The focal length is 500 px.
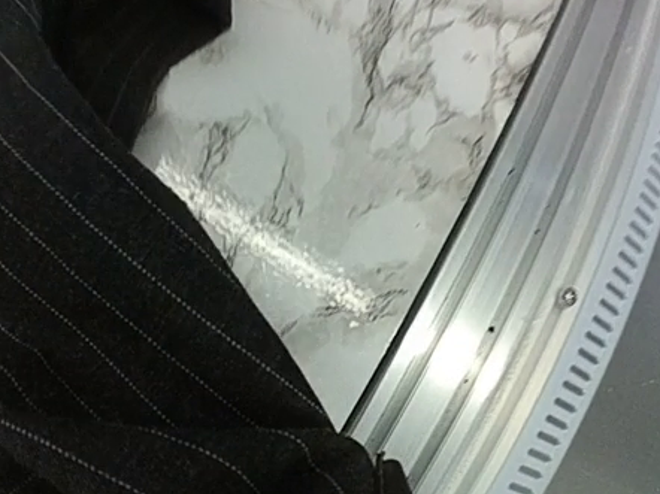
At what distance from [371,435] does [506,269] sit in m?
0.108

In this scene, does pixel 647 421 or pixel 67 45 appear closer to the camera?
pixel 67 45

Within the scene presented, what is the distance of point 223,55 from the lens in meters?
0.224

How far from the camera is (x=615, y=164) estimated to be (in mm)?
268

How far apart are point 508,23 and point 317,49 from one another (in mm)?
115

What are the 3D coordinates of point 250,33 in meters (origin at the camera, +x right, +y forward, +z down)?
(-0.040, 0.227, -0.102)

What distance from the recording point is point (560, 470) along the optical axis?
0.252m

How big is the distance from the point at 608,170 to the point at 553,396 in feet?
0.448

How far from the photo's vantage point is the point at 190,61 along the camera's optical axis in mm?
221

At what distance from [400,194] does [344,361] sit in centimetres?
8.3

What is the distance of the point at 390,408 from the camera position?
234 mm

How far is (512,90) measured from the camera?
0.254m

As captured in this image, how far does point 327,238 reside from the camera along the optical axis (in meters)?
0.231

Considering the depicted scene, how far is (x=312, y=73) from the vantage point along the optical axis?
9.14 inches

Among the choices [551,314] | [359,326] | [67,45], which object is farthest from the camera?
[551,314]

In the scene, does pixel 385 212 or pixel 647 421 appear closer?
pixel 385 212

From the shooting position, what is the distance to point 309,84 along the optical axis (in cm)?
23.2

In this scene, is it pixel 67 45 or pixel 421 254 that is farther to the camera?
pixel 421 254

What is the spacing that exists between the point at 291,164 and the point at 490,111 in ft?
0.361

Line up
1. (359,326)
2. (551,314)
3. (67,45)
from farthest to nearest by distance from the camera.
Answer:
(551,314), (359,326), (67,45)

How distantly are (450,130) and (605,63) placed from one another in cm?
13.0

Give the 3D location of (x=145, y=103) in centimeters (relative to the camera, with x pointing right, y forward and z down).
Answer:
(-8.4, 21.0, -6.3)

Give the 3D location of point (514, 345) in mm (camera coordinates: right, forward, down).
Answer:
(96, 248, 52)
